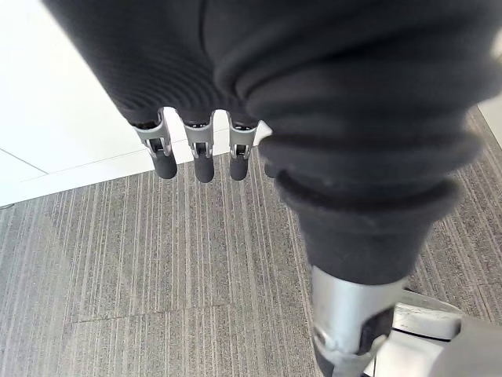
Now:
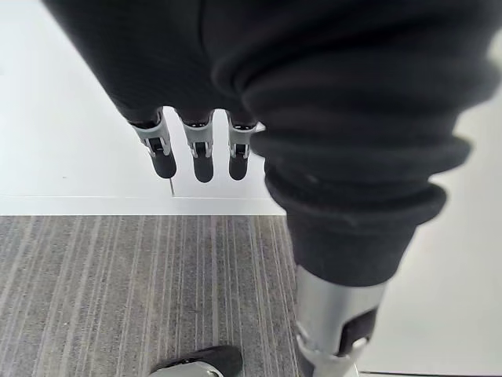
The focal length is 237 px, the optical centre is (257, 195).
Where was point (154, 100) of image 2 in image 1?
on the gripper
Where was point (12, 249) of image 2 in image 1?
[180, 192]
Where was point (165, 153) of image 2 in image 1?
on the gripper
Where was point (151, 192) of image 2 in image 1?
hidden
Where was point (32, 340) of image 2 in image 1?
[221, 259]
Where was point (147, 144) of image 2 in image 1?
on the gripper
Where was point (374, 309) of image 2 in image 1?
on the gripper
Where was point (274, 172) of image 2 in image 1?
on the gripper
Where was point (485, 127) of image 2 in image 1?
out of view
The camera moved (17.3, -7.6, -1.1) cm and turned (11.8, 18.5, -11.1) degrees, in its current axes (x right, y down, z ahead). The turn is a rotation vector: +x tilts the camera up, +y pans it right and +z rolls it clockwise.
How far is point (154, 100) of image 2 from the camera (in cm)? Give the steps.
Match in image 1: it moves with the camera, so can't triangulate
Estimated depth ≈ 7.7 cm
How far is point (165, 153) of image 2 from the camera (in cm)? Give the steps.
Match in image 1: it moves with the camera, so can't triangulate
Estimated depth ≈ 16.0 cm
